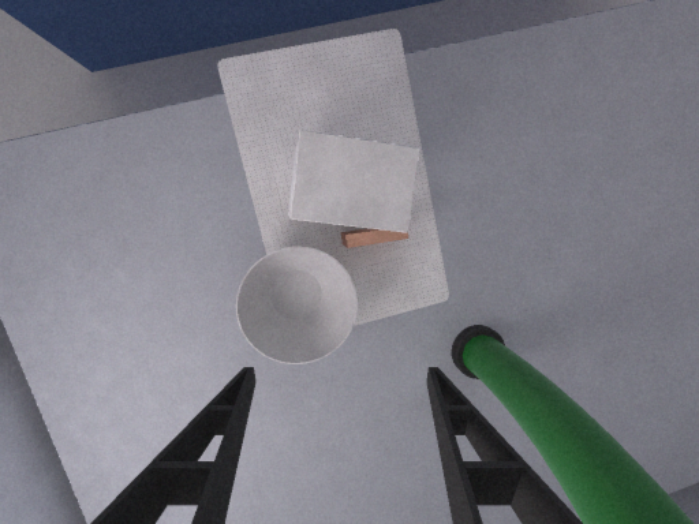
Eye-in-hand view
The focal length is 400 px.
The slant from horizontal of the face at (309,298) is 0°.
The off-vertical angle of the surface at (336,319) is 30°.
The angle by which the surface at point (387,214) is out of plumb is 90°.
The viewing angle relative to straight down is 12°.
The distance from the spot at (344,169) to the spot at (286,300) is 31 centimeters.
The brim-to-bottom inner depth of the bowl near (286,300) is 8 centimeters.
